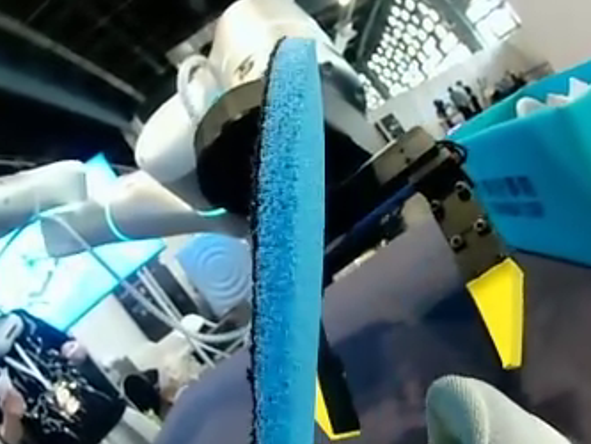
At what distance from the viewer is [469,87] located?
6268 mm

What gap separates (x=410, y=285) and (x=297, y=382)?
47.4 cm

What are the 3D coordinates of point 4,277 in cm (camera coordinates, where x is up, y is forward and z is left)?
(-18.1, 147.5, 148.3)

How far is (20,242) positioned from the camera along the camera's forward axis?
1543 millimetres

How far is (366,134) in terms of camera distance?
20.6 cm

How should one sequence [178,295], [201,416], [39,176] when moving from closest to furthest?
[39,176], [201,416], [178,295]

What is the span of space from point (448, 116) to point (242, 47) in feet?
24.554

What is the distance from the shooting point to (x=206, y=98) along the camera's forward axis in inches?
11.72

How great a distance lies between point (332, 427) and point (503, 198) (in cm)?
30.3

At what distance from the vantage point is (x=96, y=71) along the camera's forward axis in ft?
17.786

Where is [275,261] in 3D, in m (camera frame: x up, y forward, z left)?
(-0.006, 0.058, 0.003)

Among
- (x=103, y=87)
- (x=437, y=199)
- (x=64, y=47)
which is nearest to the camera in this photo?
(x=437, y=199)

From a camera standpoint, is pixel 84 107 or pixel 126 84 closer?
pixel 84 107

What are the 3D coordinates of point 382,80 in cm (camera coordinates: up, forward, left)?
(321.3, 777.1, -186.1)

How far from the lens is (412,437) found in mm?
225

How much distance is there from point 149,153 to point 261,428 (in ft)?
1.021

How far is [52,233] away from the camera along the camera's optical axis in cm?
51.6

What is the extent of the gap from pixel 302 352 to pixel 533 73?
674.1 centimetres

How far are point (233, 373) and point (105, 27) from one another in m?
6.001

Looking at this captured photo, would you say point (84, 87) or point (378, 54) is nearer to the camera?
point (84, 87)

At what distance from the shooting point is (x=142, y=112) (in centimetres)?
674.4

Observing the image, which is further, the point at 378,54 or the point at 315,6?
the point at 378,54

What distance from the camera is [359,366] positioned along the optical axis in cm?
38.1
